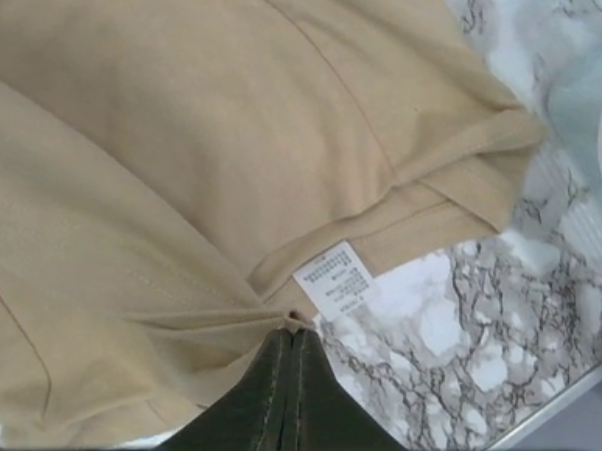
1. Point column 209, row 165 closer than 610 mm to the lens? Write 1 for yes and 0 for no.
1
2. How far does point column 91, row 335 lie from the point of view of this shot? In mm, please. No need to be exact.
That's 265 mm.
3. Compute the depth of point column 414, row 335 in camera coordinates. In mm, please. No need to be exact.
Looks like 321 mm.
4. Give me the depth of point column 479, row 160. In mm, please. No need to be exact.
Looks like 287 mm.
